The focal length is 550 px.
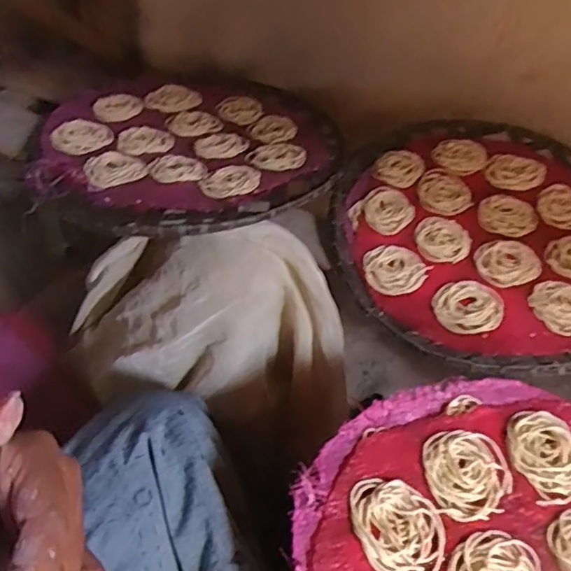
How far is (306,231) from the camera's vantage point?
720 millimetres

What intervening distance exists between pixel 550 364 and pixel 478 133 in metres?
0.389

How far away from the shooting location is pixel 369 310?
629mm

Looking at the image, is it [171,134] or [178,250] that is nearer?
[178,250]

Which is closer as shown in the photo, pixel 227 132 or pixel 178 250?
pixel 178 250

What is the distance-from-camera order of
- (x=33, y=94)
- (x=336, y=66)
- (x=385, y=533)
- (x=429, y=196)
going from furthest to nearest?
(x=336, y=66), (x=33, y=94), (x=429, y=196), (x=385, y=533)

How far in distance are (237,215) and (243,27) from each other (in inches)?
31.97

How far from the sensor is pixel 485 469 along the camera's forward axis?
1.460 feet

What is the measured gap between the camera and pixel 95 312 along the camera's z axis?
719mm

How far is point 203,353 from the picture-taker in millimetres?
588

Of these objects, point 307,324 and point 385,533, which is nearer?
point 385,533

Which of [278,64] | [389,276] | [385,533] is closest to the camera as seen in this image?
[385,533]

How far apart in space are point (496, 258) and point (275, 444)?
0.350 m

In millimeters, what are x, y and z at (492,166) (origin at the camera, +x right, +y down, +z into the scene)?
(291, -167, 778)

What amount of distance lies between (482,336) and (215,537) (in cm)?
36.3

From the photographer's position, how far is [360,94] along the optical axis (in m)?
1.082

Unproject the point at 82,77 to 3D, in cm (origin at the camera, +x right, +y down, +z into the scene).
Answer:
(-33.5, -34.4, 91.6)

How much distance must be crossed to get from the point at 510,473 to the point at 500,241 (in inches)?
13.26

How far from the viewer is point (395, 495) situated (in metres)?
0.415

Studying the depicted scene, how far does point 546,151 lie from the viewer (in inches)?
31.47

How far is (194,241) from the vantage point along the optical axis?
23.36 inches

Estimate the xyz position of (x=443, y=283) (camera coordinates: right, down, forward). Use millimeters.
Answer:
(189, -2, 664)

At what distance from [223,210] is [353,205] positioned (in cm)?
19.2
